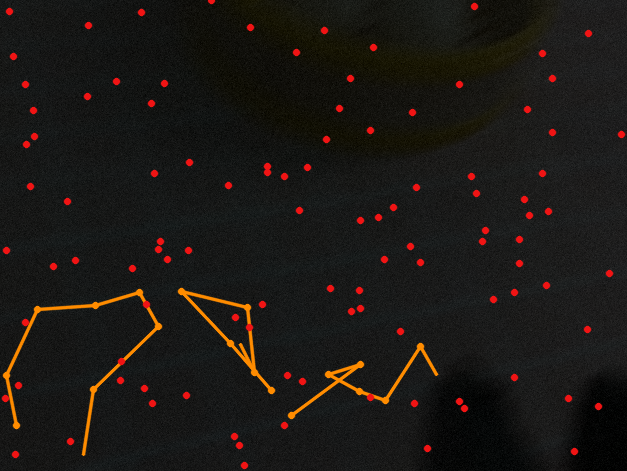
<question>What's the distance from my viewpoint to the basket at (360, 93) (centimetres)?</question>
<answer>45.7</answer>
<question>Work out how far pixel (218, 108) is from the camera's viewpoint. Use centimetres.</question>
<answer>48.9</answer>
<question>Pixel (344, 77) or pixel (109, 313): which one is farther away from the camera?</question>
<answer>pixel (344, 77)</answer>
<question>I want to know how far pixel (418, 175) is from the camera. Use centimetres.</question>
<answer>49.1</answer>
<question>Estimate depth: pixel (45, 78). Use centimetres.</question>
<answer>47.1</answer>
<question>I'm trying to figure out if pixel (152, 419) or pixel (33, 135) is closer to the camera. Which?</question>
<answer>pixel (152, 419)</answer>
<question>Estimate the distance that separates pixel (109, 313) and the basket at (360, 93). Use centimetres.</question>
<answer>19.1</answer>
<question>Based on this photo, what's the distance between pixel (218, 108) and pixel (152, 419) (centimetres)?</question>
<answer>21.7</answer>
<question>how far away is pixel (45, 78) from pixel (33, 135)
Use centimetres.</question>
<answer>5.2</answer>
